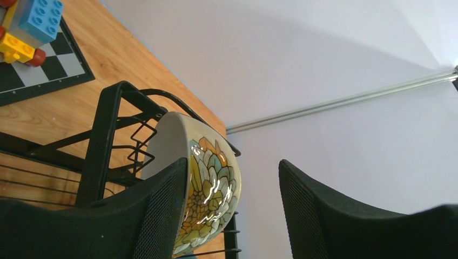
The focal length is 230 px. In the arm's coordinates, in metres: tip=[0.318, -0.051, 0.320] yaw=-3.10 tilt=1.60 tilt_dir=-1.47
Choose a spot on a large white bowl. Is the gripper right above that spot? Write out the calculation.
Large white bowl: at (185, 138)
Where the gripper would land: (212, 165)
Error right in the picture: about -0.015 m
Error up in the picture: about 0.016 m
Picture right, in the arm's axes = (cos(yaw), sin(yaw)) = (cos(-3.10), sin(-3.10)) = (-0.999, -0.042)
Picture up, in the arm's axes = (-sin(yaw), cos(yaw)) = (0.042, -0.999)
Move = error right * picture right + error up * picture up = -0.015 * (-0.999, -0.042) + 0.016 * (0.042, -0.999) = (0.016, -0.015) m
New position = tip + move = (0.318, -0.051) + (0.016, -0.015) = (0.334, -0.066) m
Distance to move = sqrt(0.016^2 + (-0.015)^2) = 0.022 m
Lined up (within 0.02 m)? 0.022 >= 0.02, so no
